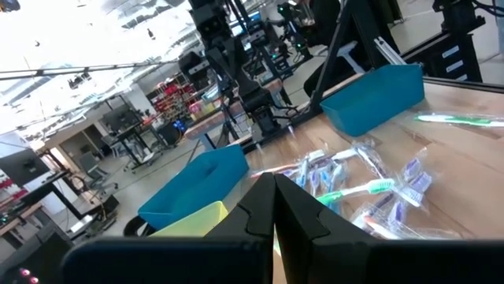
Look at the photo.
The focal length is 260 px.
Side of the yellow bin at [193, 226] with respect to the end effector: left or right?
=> Left
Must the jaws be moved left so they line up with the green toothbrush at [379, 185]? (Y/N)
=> N
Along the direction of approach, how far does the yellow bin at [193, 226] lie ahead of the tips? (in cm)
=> 28.9cm
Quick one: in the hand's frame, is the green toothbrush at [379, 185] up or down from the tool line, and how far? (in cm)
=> 11.1cm down
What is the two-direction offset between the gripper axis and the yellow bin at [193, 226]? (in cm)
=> 12.1cm left, 24.3cm down
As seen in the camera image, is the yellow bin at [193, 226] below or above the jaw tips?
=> Below
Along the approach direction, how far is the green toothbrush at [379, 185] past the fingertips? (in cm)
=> 20.2cm
